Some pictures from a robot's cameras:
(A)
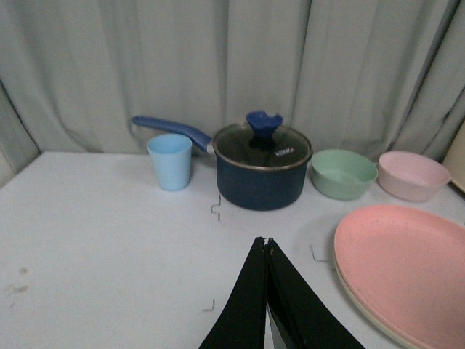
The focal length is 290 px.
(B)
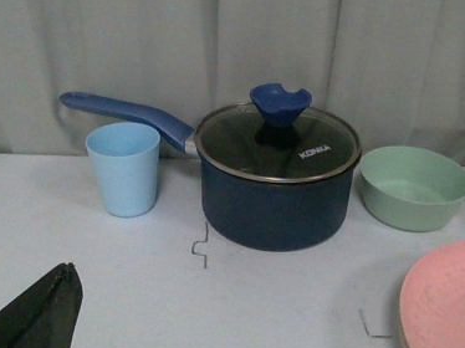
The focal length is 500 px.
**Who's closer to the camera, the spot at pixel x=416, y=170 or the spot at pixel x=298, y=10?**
the spot at pixel x=298, y=10

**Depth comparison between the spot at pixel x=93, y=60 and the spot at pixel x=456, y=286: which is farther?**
the spot at pixel x=93, y=60

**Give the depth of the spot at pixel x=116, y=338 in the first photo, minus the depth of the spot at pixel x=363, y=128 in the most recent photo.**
-287 mm

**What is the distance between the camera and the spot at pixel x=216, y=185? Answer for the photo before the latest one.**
approximately 555 mm

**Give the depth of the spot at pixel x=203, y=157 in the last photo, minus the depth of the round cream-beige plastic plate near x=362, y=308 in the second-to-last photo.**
161 mm

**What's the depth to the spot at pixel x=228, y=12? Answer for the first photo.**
approximately 450 mm

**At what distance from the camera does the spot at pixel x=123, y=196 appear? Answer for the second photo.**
approximately 522 mm

